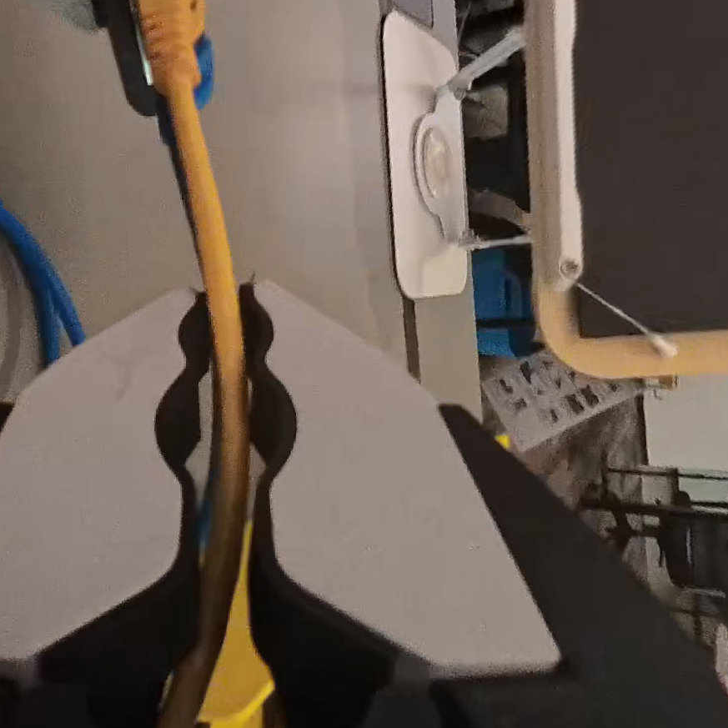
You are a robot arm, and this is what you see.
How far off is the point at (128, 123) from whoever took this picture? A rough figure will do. 29 centimeters.
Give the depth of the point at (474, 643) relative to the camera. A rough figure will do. 7 centimeters.
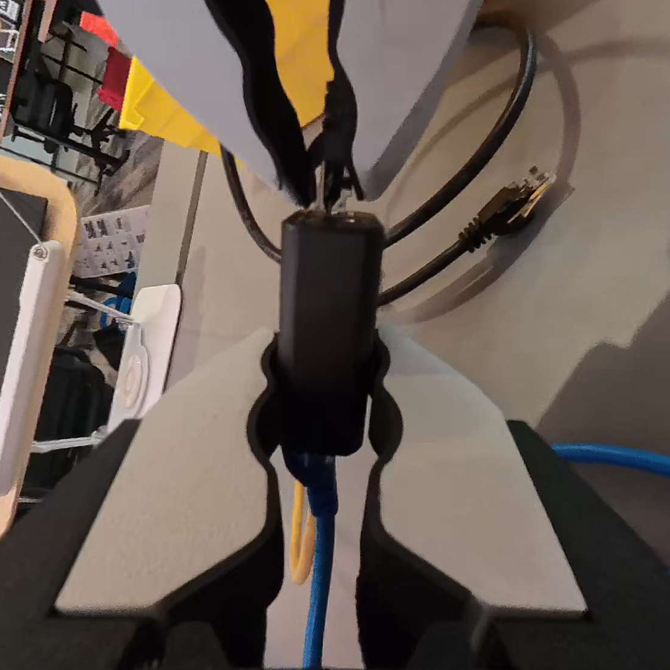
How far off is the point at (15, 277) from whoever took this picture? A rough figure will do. 40 centimeters.
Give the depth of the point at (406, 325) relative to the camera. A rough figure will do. 24 centimeters.
